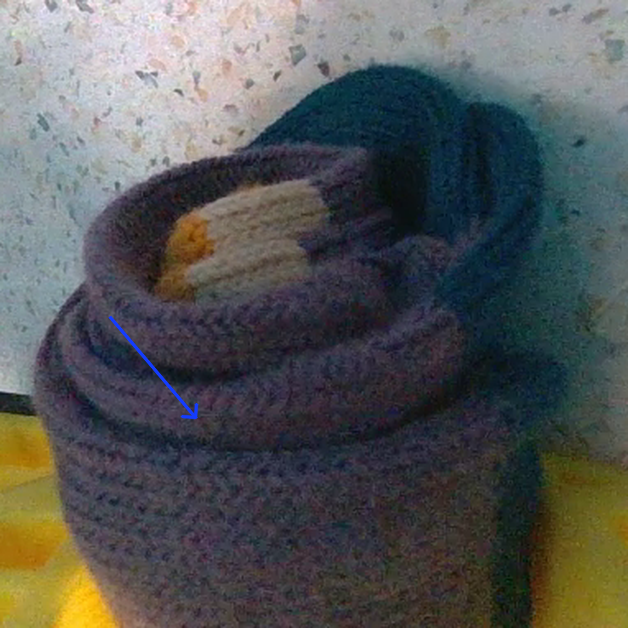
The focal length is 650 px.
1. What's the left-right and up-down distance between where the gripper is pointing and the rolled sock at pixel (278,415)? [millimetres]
In the plane normal to the approach direction, the tool must move to align with the rolled sock at pixel (278,415) by 6 millimetres left and 31 millimetres up.
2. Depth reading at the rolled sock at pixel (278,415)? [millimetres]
The photo places the rolled sock at pixel (278,415) at a depth of 59 millimetres.
